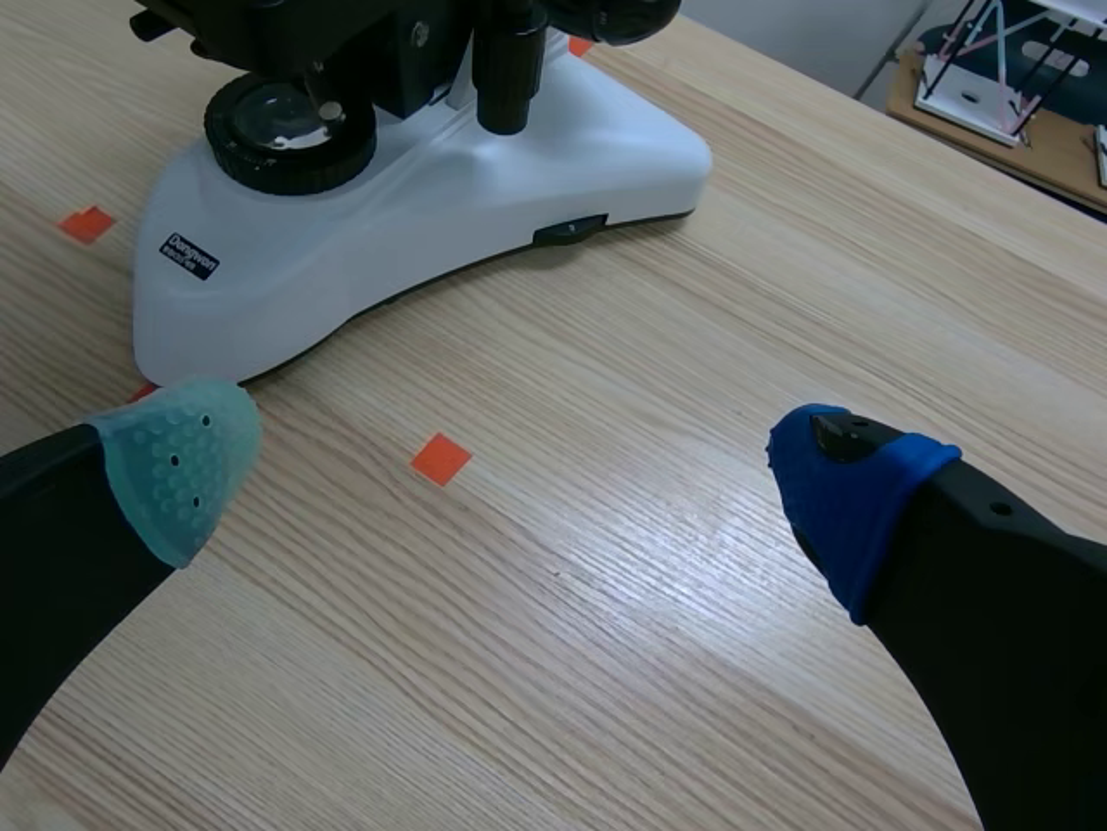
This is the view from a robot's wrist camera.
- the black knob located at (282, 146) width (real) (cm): 6.4
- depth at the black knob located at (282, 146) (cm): 25.5
